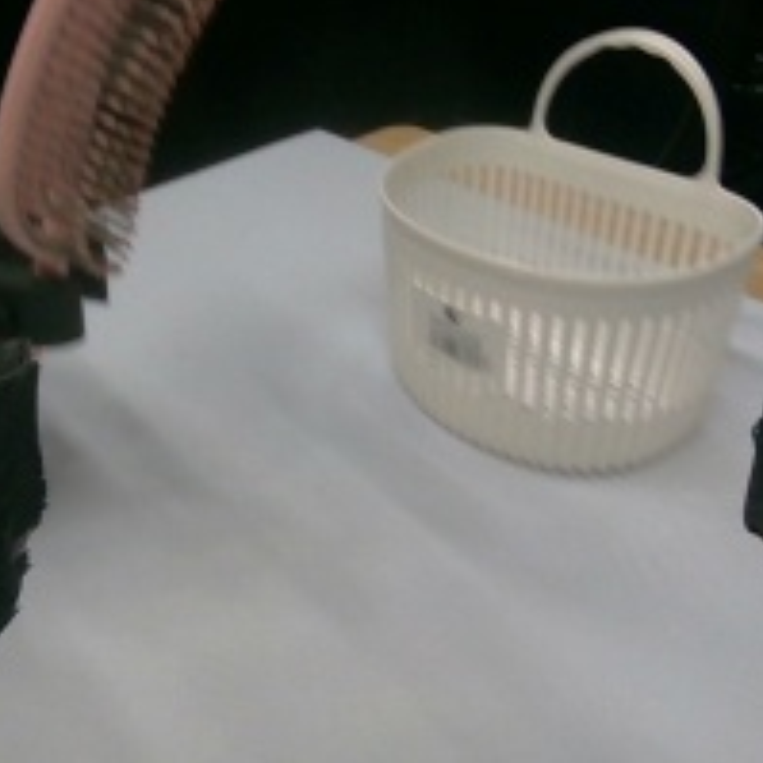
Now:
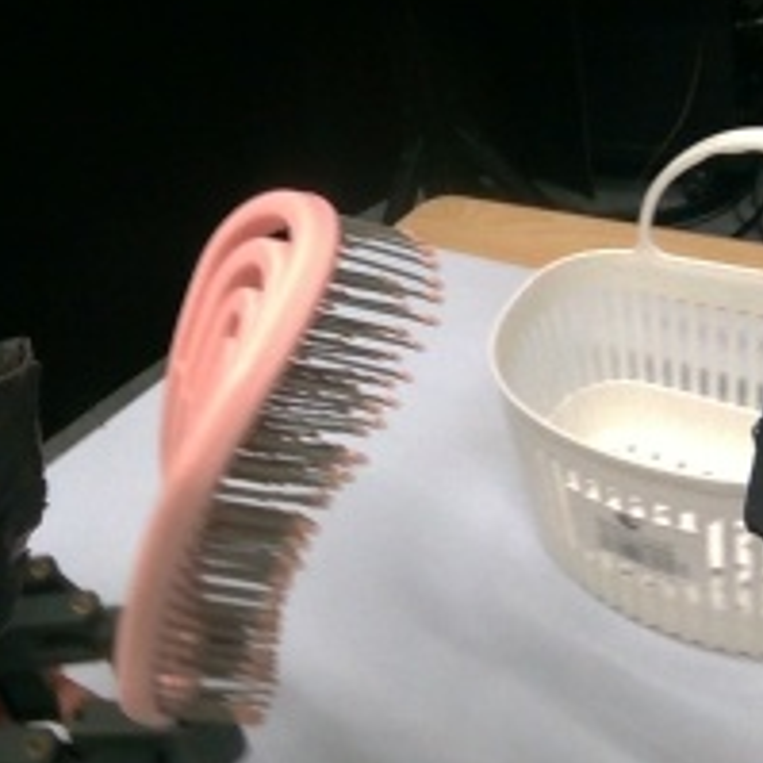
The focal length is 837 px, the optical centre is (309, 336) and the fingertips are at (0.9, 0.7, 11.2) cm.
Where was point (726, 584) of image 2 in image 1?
[518, 381]
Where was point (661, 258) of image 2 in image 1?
[548, 142]
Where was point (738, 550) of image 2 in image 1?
[533, 345]
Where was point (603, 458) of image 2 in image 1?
[444, 250]
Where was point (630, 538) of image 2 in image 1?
[452, 333]
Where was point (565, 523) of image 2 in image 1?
[406, 325]
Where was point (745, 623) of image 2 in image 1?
[526, 426]
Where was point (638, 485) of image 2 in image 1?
[464, 275]
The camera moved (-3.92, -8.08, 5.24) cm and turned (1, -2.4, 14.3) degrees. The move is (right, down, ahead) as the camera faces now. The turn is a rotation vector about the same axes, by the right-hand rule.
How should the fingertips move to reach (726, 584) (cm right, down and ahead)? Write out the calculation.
Same point in image 1: (518, 381)
Lens distortion: small
Without the rotation = (518, 381) rotated by (-1, 2.4, -14.3) degrees = (562, 338)
Shift in y = 338 - 584 = -246 px
Pixels from centre = 338 - 336 = 2 px
Depth = (focal length · move down - pixels from centre · move ahead) / shift = (837 · (-8.08) - 2 · 5.24) / (-246) = (-6762.96 - 10.48) / (-246) = -6773.44 / (-246) = 27.5 cm
Right of the camera = (x - centre x) · depth / focal length = (726 - 309) · 27.5 / 837 = 13.7 cm
Down from the camera = (y - centre y) · depth / focal length = (584 - 336) · 27.5 / 837 = 8.1 cm
From the fingertips = (right, down, depth) - fingertips = (13.7, 8.1, 27.5) - (0.9, 0.7, 11.2) = (12.8, 7.4, 16.3) cm
Between the fingers? no
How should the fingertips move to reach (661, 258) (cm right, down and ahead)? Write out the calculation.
Same point in image 1: (548, 142)
Lens distortion: small
Without the rotation = (548, 142) rotated by (-1, 2.4, -14.3) degrees = (531, 97)
Shift in y = 97 - 258 = -161 px
Pixels from centre = 97 - 336 = -239 px
Depth = (focal length · move down - pixels from centre · move ahead) / shift = (837 · (-8.08) - (-239) · 5.24) / (-161) = (-6762.96 - (-1252.36)) / (-161) = -5510.6 / (-161) = 34.2 cm
Right of the camera = (x - centre x) · depth / focal length = (661 - 309) · 34.2 / 837 = 14.4 cm
Down from the camera = (y - centre y) · depth / focal length = (258 - 336) · 34.2 / 837 = -3.2 cm
From the fingertips = (right, down, depth) - fingertips = (14.4, -3.2, 34.2) - (0.9, 0.7, 11.2) = (13.5, -3.9, 23.0) cm
Between the fingers? no
